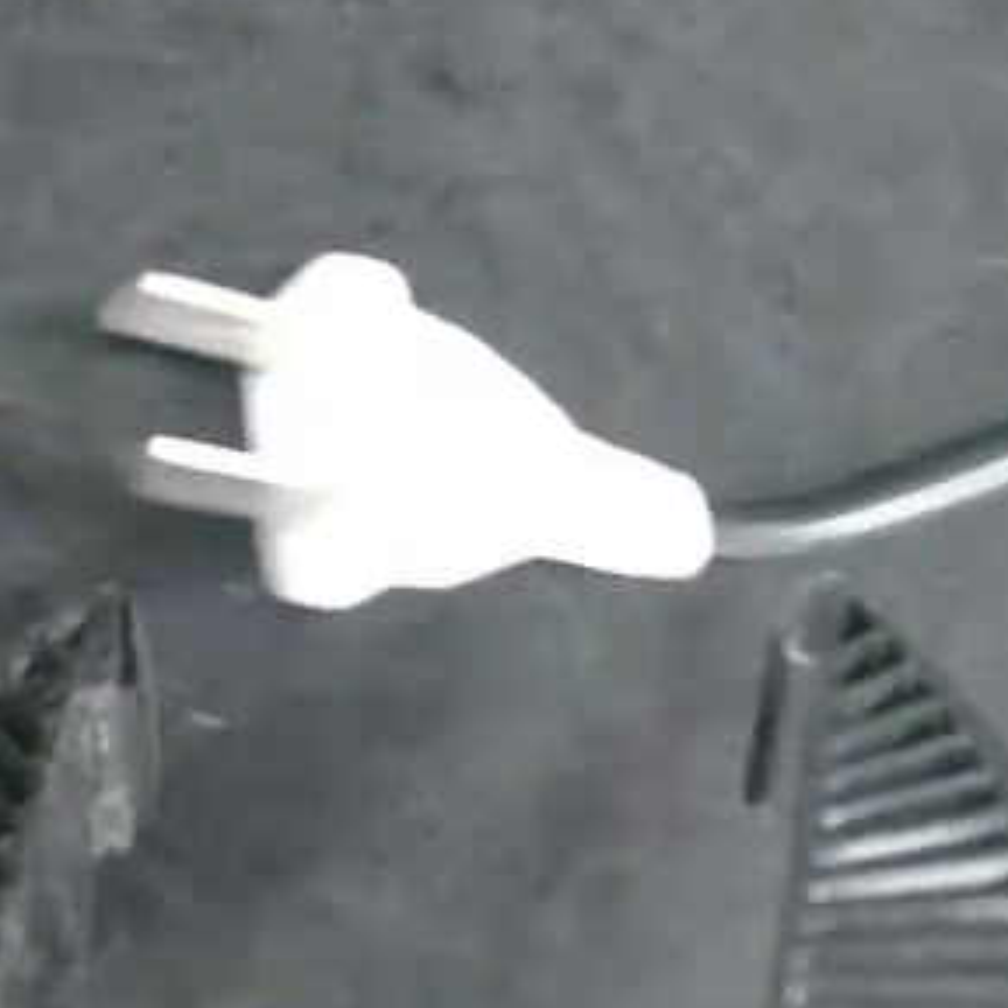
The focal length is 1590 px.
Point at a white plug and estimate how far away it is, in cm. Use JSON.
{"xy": [411, 463], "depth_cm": 12.2}
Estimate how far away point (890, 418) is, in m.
0.151
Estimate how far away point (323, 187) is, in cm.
12.2
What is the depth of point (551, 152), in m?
0.127
